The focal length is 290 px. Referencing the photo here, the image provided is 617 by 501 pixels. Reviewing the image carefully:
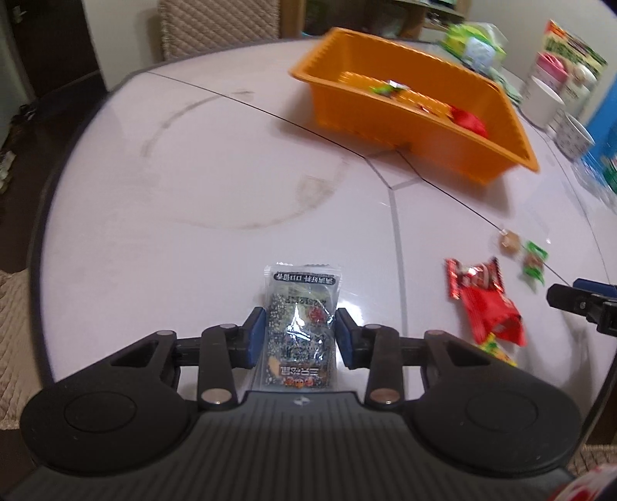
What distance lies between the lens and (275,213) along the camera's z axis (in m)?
0.235

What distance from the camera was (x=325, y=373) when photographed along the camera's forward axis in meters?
0.136

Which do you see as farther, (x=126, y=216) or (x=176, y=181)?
(x=176, y=181)

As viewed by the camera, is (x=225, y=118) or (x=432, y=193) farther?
(x=225, y=118)

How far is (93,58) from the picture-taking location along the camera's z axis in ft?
5.490

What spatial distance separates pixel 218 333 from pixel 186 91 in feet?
1.176

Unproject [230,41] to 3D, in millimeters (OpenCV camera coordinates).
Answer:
(-259, -743, 844)

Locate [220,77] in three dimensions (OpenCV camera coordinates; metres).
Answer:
(-0.115, -0.238, 0.351)

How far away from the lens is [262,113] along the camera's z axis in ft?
1.006

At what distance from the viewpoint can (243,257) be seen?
21.3cm

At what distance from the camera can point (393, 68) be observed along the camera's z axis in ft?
1.164

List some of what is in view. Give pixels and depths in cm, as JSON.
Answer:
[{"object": "orange tray", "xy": [493, 161], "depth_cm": 24.2}, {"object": "silvery snack packet", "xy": [298, 319], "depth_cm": 14.7}]

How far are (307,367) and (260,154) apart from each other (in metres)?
0.205

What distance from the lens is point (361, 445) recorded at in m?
0.045

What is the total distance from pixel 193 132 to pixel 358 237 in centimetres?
20.9

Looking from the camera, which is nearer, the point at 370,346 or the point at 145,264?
the point at 370,346

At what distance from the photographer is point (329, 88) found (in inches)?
9.21

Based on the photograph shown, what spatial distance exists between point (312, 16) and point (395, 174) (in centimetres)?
126.6
